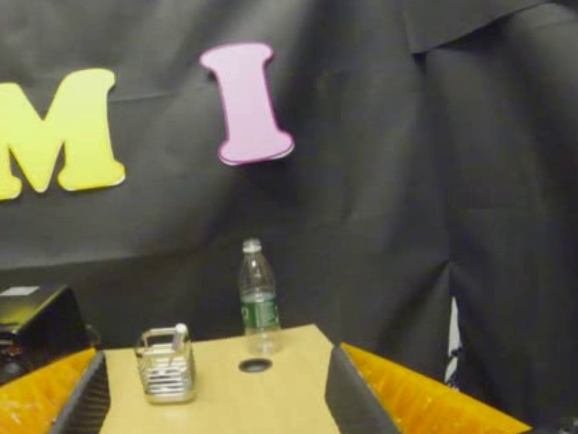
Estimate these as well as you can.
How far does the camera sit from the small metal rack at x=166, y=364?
23.1 in.
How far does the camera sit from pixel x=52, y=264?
33.5 in.
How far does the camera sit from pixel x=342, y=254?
39.3 in.
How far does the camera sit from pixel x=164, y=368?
23.0 in.
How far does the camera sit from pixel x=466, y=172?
37.0 in.
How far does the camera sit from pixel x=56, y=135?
34.1 in.
